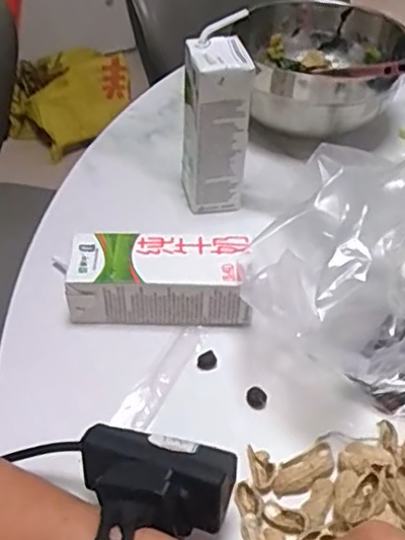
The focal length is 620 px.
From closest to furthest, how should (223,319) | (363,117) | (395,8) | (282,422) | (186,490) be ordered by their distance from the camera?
(186,490), (282,422), (223,319), (363,117), (395,8)

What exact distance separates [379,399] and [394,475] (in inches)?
1.94

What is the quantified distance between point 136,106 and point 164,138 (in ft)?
0.188

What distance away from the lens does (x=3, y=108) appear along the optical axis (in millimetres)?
1047

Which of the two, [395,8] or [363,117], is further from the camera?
[395,8]

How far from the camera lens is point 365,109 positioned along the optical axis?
1.722 feet

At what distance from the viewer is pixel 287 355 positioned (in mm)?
392

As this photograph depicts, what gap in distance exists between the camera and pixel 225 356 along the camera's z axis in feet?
1.279

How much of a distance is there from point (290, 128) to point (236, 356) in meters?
0.249

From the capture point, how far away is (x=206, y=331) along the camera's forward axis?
1.325 feet

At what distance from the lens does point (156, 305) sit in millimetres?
392

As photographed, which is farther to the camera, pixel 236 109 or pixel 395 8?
pixel 395 8

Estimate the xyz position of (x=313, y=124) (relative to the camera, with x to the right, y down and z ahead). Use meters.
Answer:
(0.096, -0.126, 0.546)

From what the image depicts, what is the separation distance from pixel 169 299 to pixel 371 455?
0.482 ft

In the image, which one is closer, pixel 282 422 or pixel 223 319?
pixel 282 422

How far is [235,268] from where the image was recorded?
1.281 feet

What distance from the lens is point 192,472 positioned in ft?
0.881

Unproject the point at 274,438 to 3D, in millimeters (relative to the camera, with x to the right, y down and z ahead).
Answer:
(41, 97, 357)

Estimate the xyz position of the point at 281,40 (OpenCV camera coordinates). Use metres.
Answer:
(0.077, -0.224, 0.611)

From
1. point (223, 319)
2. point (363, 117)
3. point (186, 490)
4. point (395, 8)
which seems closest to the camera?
point (186, 490)

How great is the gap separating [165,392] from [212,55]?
0.237 metres

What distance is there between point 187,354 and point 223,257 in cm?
6.6

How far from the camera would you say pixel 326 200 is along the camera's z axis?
416 mm
